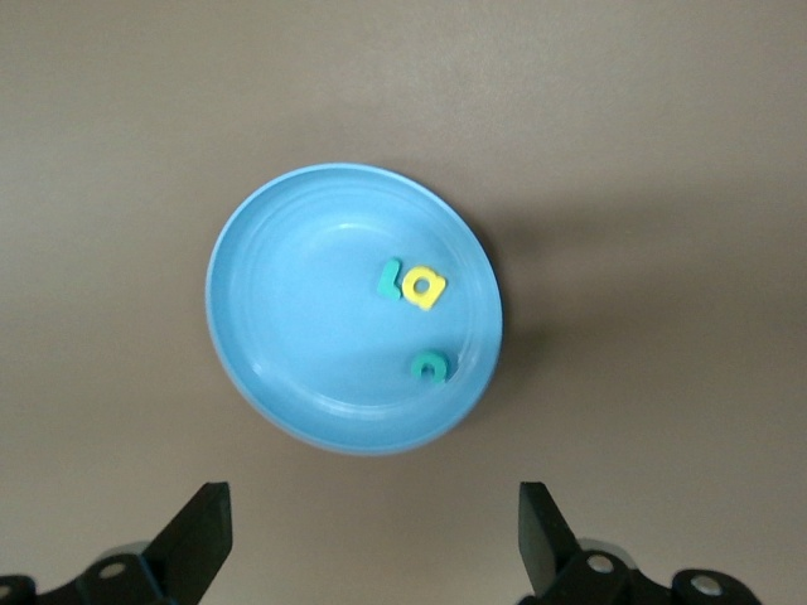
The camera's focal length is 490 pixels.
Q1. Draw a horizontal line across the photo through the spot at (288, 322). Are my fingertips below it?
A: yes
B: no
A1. A

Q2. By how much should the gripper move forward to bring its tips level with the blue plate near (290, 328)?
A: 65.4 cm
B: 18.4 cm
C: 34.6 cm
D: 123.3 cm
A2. B

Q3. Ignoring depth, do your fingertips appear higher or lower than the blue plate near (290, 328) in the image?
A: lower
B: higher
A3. A

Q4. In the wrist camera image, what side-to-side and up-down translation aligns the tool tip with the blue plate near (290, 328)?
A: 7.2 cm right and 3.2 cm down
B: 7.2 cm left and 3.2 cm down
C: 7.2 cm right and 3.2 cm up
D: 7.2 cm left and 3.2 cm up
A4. D

